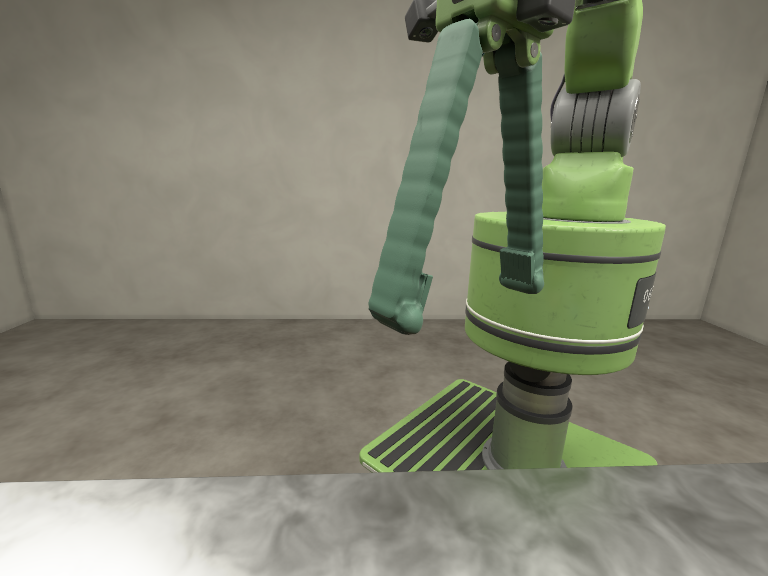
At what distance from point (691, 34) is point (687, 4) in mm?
208

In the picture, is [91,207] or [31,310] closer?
[91,207]

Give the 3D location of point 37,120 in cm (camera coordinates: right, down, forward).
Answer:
(-255.7, -123.6, 266.4)

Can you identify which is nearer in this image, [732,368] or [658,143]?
[732,368]

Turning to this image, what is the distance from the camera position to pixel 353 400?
202.7 cm

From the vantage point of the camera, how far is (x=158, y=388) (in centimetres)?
209.9

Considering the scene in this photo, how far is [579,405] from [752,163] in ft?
9.037

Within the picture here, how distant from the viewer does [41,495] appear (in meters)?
0.379

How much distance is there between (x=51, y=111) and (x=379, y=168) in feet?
8.015

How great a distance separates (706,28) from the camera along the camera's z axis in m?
2.750

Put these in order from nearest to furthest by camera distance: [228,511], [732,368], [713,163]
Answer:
[228,511]
[732,368]
[713,163]

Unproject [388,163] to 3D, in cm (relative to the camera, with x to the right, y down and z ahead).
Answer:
(3.6, -99.6, 288.9)

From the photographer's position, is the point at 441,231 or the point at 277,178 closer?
the point at 277,178

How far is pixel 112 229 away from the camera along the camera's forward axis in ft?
9.539

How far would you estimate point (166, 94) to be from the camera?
8.743 feet

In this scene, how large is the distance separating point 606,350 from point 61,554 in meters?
0.748

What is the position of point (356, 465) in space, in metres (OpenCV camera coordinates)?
(-0.119, 0.768, 1.561)

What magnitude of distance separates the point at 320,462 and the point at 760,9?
4.402 metres

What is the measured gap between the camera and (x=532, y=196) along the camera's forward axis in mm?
305

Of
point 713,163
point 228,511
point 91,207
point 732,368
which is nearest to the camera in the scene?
point 228,511

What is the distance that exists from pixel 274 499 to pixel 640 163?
12.063 ft

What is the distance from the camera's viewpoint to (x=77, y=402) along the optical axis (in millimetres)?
1951

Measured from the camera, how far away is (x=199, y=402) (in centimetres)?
197.6
